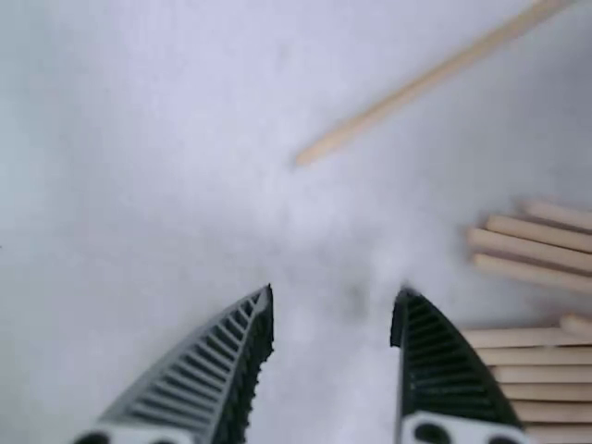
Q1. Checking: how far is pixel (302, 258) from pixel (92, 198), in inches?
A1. 3.0 in.

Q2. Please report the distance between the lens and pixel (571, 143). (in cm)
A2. 13.8 cm.

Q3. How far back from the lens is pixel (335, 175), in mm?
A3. 143 mm.

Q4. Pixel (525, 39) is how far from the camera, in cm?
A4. 14.1 cm.

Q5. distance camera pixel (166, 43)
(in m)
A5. 0.147 m.

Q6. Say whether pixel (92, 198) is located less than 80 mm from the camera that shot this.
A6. No.

